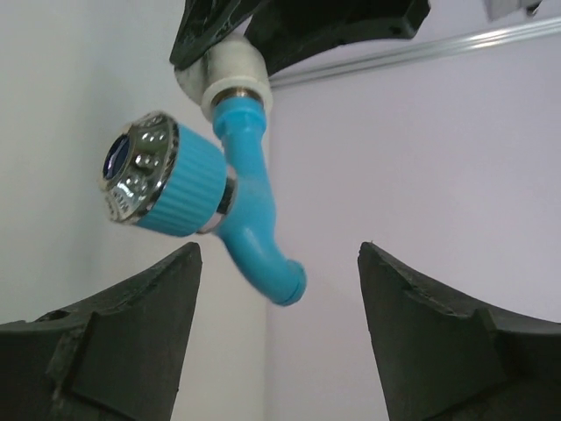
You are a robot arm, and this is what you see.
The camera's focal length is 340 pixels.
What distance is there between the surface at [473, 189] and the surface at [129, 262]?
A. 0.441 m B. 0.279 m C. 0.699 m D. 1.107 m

C

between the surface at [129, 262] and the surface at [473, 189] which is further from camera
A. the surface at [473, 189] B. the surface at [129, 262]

A

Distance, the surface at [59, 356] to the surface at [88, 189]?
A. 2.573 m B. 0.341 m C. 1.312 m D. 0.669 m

B

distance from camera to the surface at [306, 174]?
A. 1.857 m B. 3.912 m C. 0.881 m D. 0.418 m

C

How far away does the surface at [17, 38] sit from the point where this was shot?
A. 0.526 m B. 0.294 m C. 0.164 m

B

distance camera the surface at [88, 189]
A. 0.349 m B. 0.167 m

A

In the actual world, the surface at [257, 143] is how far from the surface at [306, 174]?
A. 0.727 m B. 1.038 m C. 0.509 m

A

